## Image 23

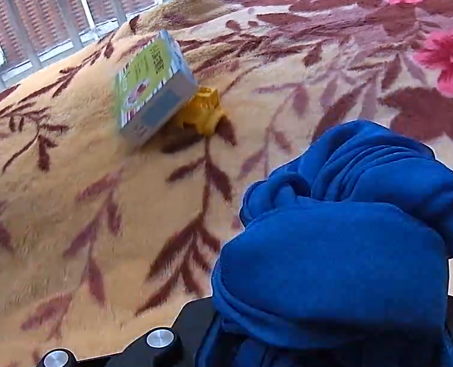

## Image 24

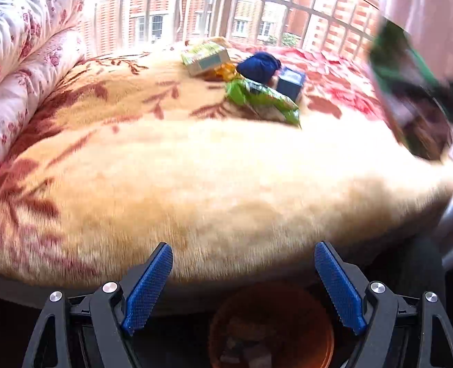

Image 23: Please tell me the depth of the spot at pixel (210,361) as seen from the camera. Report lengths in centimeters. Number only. 8.3
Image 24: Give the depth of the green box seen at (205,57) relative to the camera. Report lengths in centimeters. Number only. 36.3
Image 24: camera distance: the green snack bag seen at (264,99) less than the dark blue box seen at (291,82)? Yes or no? Yes
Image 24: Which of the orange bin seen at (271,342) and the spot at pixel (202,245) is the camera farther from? orange bin seen at (271,342)
